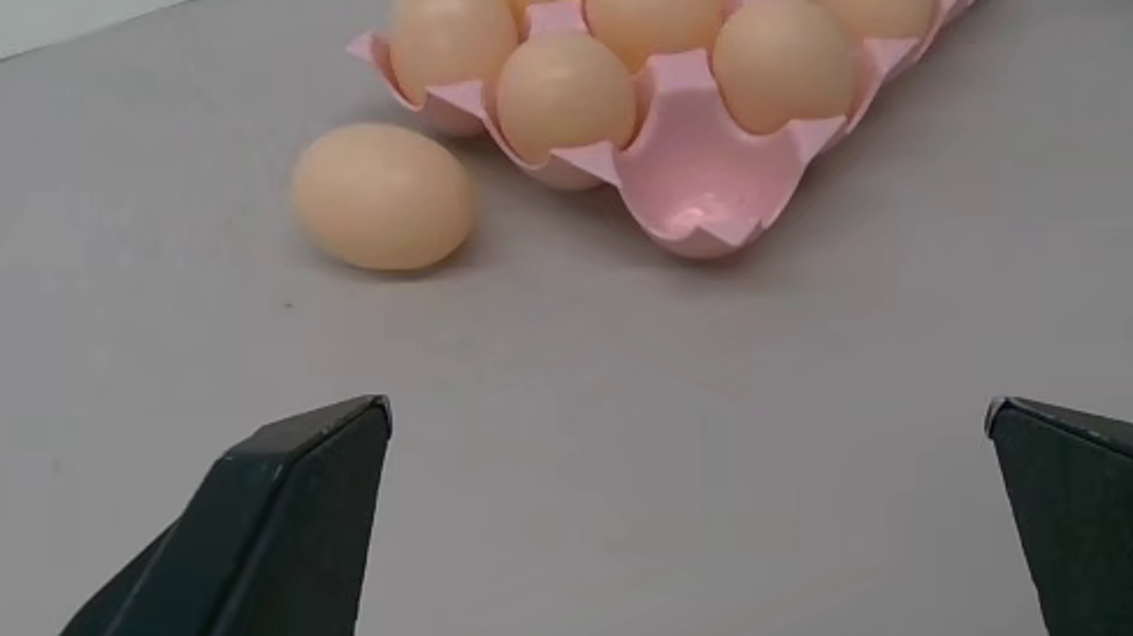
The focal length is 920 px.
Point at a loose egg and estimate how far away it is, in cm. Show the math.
Position in the image: (384, 198)
Opposite edges: (291, 197), (474, 197)
Size in pixels = 474 - 291 = 183 px
Physical size ≈ 4.6 cm
Distance = focal length * physical size / size in pixels = 920 * 4.6 / 183 = 23.1 cm
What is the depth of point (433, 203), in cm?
22.9
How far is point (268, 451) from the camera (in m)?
0.077
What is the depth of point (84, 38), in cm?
32.1
